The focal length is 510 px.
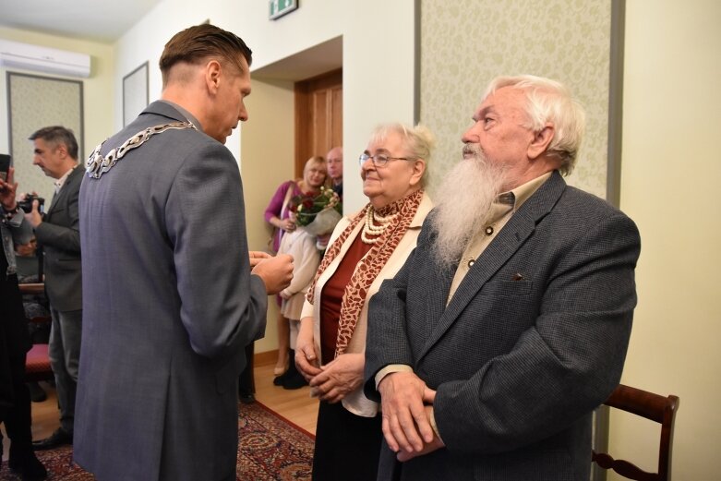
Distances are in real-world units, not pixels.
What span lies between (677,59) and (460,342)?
1302 mm

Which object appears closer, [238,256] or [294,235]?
[238,256]

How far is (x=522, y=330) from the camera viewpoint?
105 centimetres

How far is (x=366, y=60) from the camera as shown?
9.57ft

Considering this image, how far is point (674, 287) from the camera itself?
1.74 m

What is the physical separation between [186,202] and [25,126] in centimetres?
645

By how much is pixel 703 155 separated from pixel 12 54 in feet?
22.6

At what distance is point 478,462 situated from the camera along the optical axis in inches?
40.8

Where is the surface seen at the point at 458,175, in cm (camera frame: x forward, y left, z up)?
(131, -25, 17)

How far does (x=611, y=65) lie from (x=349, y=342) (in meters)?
1.35

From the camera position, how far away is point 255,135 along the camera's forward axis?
4.19 metres

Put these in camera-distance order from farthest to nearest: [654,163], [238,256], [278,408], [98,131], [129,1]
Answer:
[98,131]
[129,1]
[278,408]
[654,163]
[238,256]

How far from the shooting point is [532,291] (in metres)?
1.03

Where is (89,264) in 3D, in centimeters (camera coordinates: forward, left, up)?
(123, 65, -6)

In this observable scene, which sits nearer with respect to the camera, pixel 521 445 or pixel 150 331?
pixel 521 445

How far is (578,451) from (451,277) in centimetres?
45

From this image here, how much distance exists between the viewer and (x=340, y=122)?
413 centimetres

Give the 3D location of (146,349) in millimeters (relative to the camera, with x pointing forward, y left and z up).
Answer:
(1137, 476, -242)

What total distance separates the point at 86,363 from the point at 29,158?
6149 mm

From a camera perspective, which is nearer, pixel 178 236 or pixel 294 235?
pixel 178 236

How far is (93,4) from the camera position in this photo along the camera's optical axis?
537cm

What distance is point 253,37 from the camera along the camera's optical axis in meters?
3.94

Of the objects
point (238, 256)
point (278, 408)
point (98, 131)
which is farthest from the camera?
point (98, 131)
